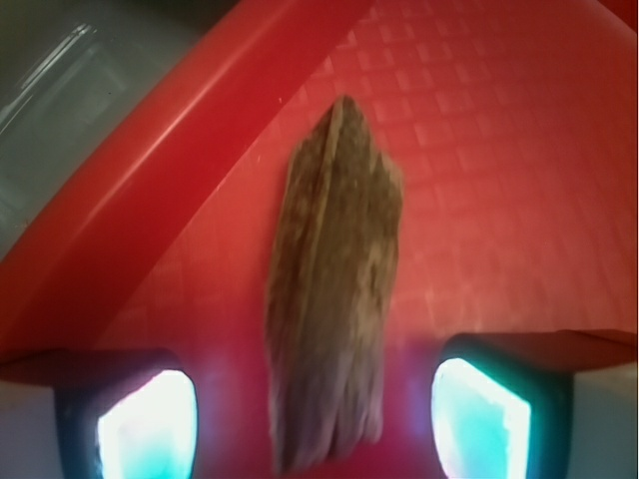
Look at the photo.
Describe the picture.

A dry, brown, leaf-like piece lies on a red surface with a raised rim, between two brightly lit gripper fingers.

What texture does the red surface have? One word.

Bumpy

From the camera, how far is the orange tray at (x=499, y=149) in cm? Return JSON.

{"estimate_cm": 8.4}

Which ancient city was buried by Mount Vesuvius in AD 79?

Pompeii was buried by the eruption of Mount Vesuvius in AD 79.

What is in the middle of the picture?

A dry, brown leaf-like piece

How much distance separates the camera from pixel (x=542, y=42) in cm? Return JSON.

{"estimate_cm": 9.1}

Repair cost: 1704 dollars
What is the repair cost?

The repair cost is 1704 dollars.

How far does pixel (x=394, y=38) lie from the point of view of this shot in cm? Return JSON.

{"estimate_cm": 9.2}

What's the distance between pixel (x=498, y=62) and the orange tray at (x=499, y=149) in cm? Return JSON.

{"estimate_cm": 2.8}

